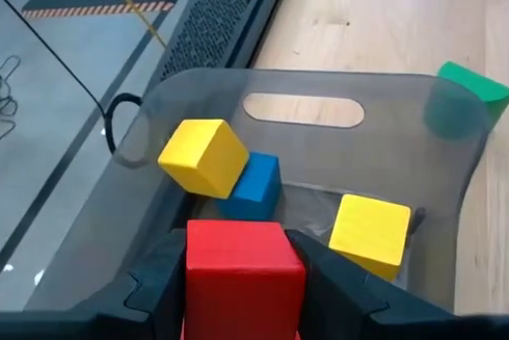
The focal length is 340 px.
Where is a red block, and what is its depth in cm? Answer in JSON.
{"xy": [244, 268], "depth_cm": 7.9}
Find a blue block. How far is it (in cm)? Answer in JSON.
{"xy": [249, 206], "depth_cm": 18.5}
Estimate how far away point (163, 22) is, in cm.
207.1
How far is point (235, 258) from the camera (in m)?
0.083
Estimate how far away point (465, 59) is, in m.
0.226
